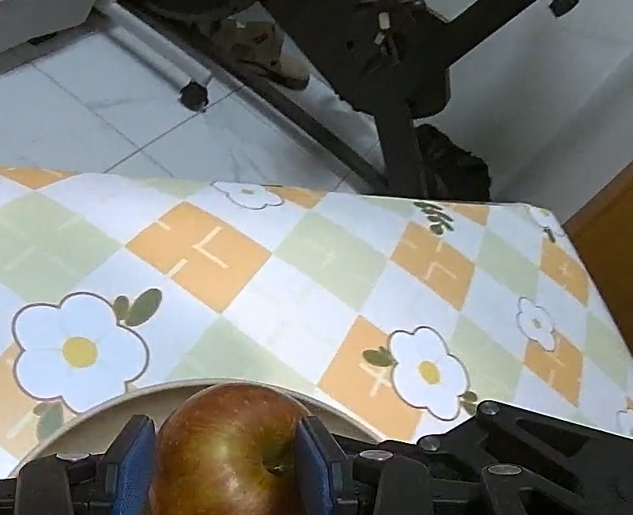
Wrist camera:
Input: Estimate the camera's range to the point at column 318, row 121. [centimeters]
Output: 130.7
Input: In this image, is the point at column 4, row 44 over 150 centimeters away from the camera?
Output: No.
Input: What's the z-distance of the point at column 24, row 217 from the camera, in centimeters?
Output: 24.6
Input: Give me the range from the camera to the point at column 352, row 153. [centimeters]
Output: 124.7
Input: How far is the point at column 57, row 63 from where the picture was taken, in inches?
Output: 40.5
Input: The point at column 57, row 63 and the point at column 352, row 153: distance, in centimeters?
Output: 63.3
